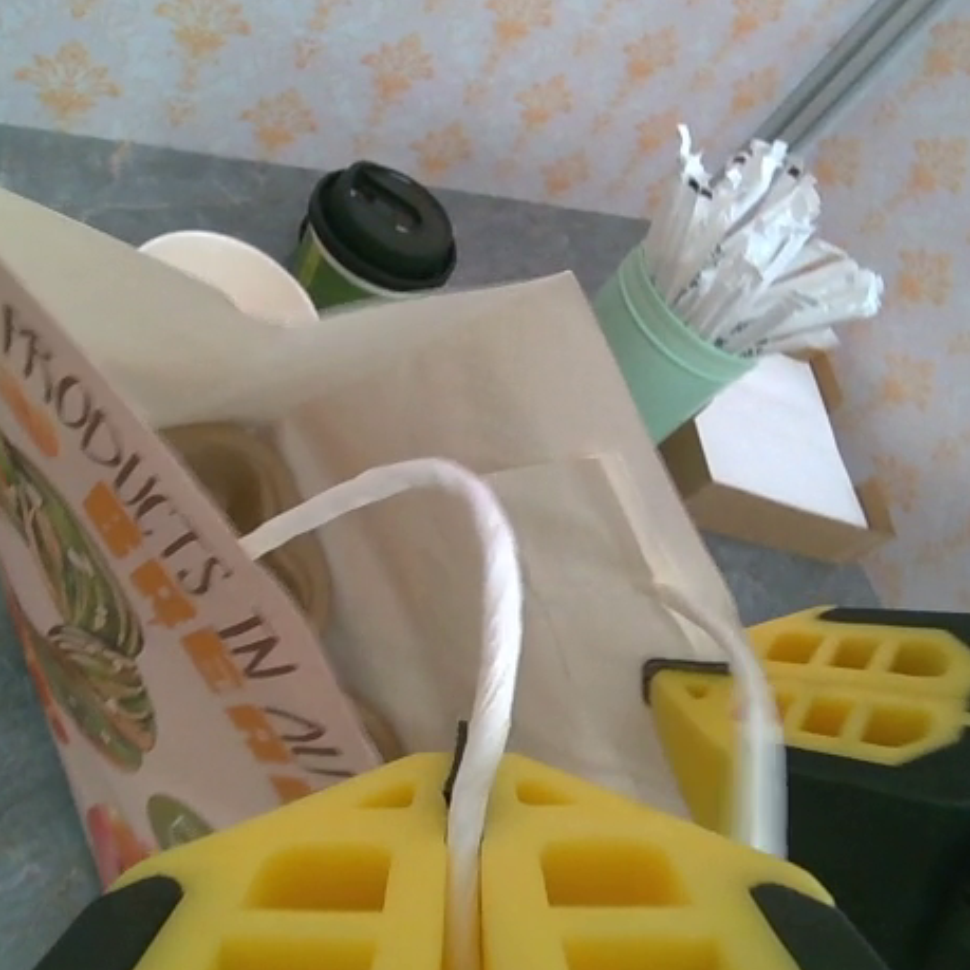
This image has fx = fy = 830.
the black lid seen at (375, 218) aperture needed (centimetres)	9
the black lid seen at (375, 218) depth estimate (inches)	18
